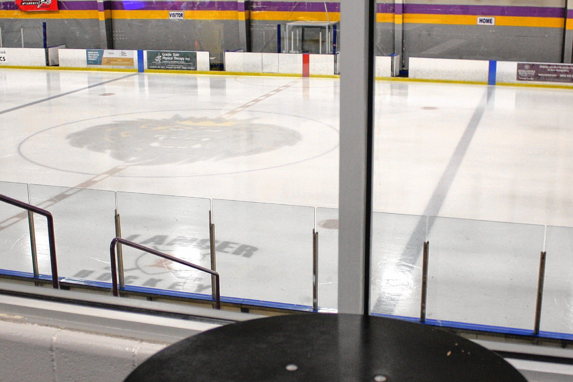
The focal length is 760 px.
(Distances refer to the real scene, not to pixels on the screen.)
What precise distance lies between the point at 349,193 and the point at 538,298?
3043 millimetres

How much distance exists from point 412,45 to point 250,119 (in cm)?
755

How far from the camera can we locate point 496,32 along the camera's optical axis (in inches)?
767

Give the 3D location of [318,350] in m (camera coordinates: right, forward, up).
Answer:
(0.07, 1.69, -0.35)

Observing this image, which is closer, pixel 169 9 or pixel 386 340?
pixel 386 340

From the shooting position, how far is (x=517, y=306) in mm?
4921

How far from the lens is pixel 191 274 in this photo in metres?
6.38

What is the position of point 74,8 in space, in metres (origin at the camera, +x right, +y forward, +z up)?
(-6.53, 23.58, 5.61)

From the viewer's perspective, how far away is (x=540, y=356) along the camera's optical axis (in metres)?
2.05

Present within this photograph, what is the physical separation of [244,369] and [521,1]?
19.3 m

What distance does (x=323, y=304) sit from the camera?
4.59m

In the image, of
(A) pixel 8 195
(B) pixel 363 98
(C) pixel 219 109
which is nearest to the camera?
(B) pixel 363 98

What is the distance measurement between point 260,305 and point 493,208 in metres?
4.44

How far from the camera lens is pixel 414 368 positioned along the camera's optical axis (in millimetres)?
1593

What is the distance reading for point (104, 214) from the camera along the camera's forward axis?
20.3 ft

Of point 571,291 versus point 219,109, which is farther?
point 219,109

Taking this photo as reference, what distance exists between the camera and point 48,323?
245cm

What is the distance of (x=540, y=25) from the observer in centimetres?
1914

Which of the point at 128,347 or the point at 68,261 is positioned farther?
the point at 68,261

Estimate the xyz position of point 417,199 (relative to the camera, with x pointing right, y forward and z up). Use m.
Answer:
(1.56, 9.09, -0.11)

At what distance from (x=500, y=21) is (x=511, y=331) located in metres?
16.5

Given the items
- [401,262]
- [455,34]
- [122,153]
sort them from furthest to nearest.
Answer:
[455,34]
[122,153]
[401,262]

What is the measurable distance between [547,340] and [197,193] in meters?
5.48
